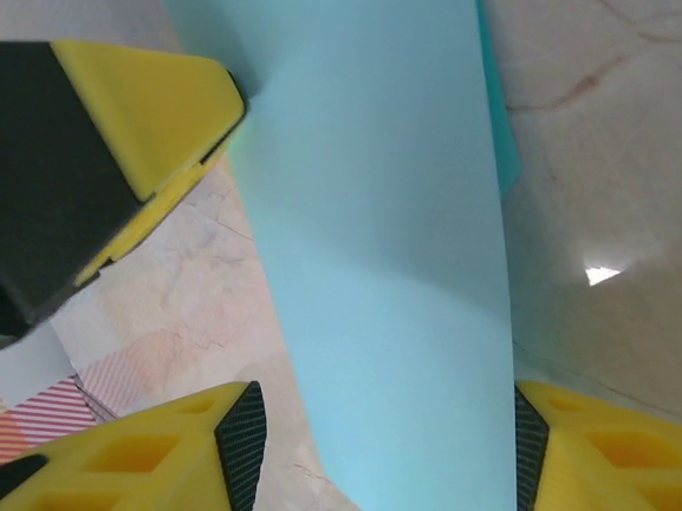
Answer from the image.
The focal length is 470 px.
lateral correction for the paper at pixel (x=363, y=163) (mm): 4 to the left
fingertip advance needed to reach the paper at pixel (x=363, y=163) (mm): 39
